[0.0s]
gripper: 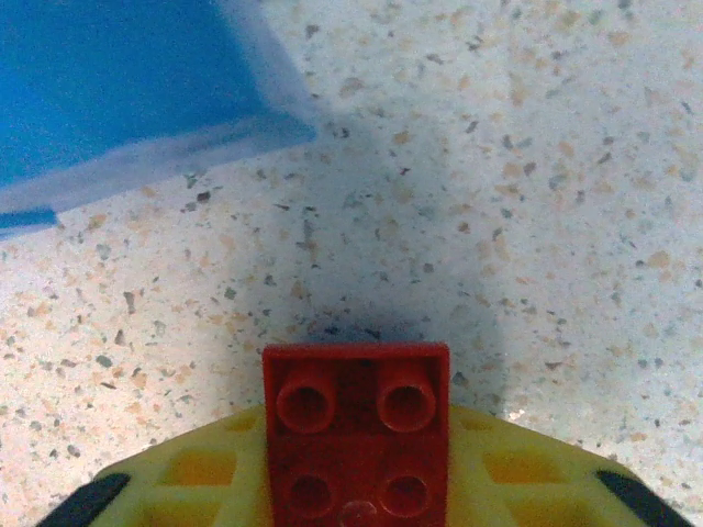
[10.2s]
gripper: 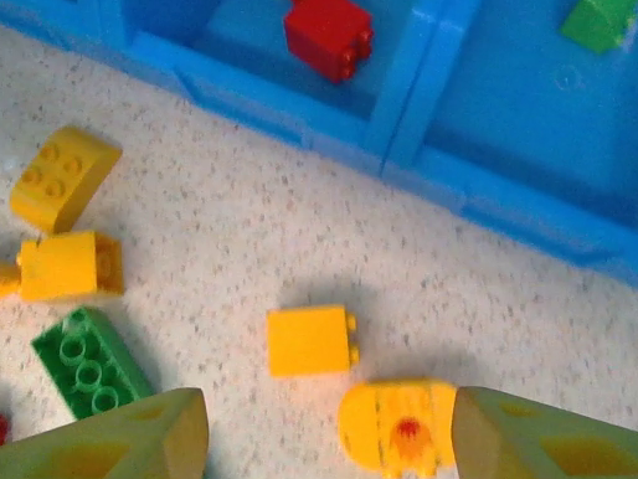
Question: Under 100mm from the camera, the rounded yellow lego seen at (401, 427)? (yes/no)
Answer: no

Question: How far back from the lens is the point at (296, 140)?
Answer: 256mm

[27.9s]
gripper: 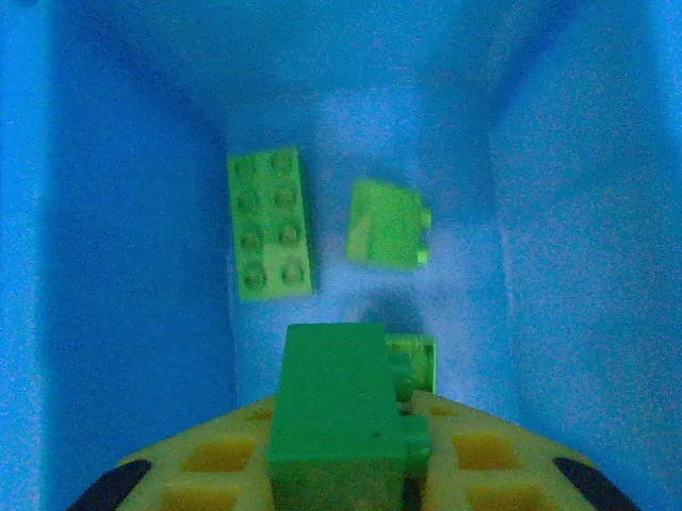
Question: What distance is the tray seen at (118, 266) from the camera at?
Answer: 120mm

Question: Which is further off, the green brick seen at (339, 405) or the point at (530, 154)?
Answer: the point at (530, 154)

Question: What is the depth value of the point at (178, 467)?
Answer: 62mm

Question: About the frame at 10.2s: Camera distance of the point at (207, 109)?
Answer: 265mm

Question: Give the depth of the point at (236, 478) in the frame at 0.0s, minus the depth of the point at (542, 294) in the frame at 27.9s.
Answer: -84mm

